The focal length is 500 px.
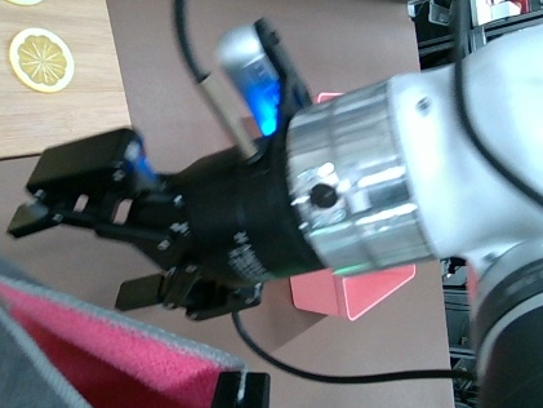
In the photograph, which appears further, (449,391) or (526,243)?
(449,391)

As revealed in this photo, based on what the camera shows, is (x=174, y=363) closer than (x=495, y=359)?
Yes

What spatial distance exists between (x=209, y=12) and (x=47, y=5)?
0.249 m

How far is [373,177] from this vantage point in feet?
0.773

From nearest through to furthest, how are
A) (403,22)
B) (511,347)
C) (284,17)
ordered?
(511,347), (284,17), (403,22)

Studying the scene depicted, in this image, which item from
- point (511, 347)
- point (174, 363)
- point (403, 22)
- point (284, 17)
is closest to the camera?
point (174, 363)

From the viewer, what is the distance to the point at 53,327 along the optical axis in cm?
17.3

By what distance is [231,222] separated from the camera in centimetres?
26.5

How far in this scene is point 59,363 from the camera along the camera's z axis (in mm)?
178

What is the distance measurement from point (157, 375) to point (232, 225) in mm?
112

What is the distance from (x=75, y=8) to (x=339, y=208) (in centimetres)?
40.4

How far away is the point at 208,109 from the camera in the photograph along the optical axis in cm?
67.0

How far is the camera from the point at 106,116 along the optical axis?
0.535 m

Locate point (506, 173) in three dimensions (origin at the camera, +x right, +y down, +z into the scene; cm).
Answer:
(9.9, -1.3, 21.0)

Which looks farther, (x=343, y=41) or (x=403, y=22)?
(x=403, y=22)

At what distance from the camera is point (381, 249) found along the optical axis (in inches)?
9.85

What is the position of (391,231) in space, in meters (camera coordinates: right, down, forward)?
(0.058, 0.014, 0.241)

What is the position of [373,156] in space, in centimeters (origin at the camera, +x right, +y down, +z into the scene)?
(4.8, -2.2, 23.5)

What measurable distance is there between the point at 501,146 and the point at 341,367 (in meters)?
0.762

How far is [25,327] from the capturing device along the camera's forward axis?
0.176 metres

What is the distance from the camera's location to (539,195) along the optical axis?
8.15 inches

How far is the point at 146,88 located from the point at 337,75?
46.4 centimetres

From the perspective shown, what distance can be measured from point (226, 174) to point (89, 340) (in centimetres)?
12.7
